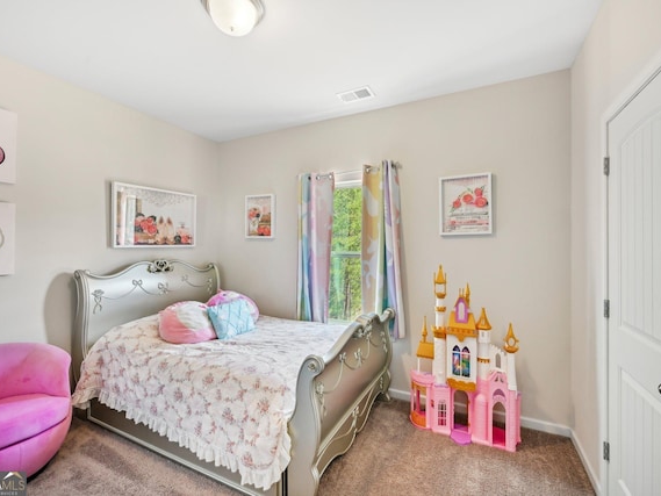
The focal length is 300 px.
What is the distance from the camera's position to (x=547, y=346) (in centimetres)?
225

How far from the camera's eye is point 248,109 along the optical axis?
2831 mm

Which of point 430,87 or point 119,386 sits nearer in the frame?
point 119,386

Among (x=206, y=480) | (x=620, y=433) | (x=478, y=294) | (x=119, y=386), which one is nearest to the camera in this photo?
(x=620, y=433)

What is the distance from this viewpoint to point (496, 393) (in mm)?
2201

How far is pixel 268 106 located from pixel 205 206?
1.42 meters

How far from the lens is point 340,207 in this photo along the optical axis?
9.91 feet

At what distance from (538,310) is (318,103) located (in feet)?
8.17

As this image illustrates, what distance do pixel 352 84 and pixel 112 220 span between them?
2374 millimetres

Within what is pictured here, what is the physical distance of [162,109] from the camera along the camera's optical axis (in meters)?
2.80

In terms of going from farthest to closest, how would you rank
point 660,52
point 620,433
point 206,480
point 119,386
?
point 119,386 > point 206,480 > point 620,433 > point 660,52

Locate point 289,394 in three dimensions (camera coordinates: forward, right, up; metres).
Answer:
(1.57, -0.22, -0.77)

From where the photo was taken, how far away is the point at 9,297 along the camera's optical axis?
6.64 feet

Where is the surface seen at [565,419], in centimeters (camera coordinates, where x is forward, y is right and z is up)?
(221, 171, -125)

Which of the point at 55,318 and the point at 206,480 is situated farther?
the point at 55,318

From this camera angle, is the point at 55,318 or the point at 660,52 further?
the point at 55,318

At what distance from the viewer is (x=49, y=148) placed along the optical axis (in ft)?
7.32

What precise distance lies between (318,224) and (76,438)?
2488 millimetres

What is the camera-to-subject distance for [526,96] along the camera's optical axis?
231 cm

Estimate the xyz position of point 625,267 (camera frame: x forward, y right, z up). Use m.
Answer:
(1.42, 1.37, -0.09)

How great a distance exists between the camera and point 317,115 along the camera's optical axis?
2.96 m

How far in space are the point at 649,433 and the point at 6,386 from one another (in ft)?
11.1

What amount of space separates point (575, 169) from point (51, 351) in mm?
3832
